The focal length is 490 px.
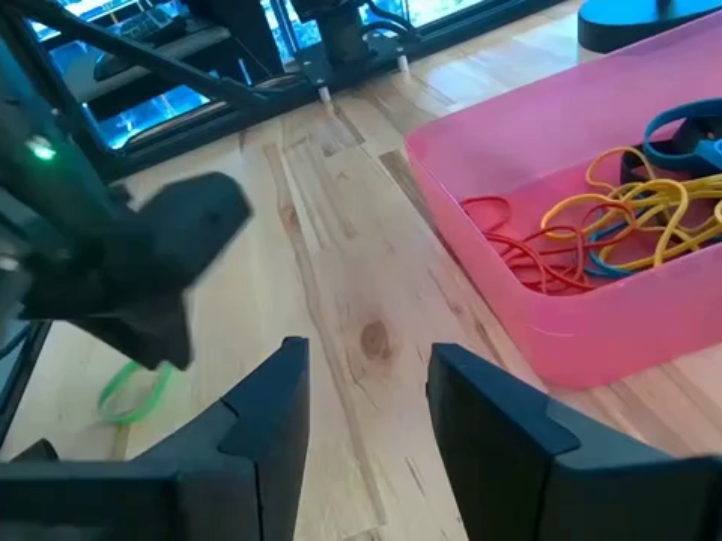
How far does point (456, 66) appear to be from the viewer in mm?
594

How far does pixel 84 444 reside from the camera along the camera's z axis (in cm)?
27.9

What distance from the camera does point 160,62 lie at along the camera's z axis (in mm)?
576

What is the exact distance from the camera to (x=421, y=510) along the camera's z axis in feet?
0.662

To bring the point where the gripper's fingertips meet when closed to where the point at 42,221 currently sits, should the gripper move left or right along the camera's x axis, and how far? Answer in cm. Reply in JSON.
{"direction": "left", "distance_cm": 11.5}

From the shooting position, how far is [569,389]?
22.8 centimetres

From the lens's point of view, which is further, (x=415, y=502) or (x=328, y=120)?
(x=328, y=120)

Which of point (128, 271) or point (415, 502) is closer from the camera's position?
point (128, 271)

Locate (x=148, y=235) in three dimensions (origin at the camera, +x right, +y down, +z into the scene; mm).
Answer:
(-84, -14, 187)

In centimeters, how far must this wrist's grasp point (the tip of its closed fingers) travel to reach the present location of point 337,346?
18.0

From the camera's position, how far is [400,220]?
1.224 feet

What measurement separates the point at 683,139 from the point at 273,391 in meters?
0.328

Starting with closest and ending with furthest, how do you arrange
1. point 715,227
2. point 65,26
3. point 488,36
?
point 715,227 → point 65,26 → point 488,36

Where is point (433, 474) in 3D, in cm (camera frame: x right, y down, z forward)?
(3.1, 8.8, 21.3)

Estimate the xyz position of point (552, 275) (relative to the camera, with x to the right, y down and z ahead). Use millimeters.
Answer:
(103, 3, 272)

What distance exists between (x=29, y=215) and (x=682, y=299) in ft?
0.792

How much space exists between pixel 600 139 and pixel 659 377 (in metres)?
0.202

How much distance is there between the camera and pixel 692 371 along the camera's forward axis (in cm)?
21.9

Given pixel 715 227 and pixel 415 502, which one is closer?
pixel 415 502

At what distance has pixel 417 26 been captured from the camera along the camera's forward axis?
2.281 ft

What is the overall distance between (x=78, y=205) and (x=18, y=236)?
0.023 meters

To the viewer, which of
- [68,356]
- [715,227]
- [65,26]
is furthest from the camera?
[65,26]

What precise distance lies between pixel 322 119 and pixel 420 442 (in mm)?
453

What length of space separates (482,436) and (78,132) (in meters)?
0.678

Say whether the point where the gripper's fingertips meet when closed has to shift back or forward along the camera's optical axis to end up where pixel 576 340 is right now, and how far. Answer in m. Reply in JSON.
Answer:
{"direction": "forward", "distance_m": 0.088}

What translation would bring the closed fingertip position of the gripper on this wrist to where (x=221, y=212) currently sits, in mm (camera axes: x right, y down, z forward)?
(-59, -42, 84)

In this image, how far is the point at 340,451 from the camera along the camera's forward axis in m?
0.233
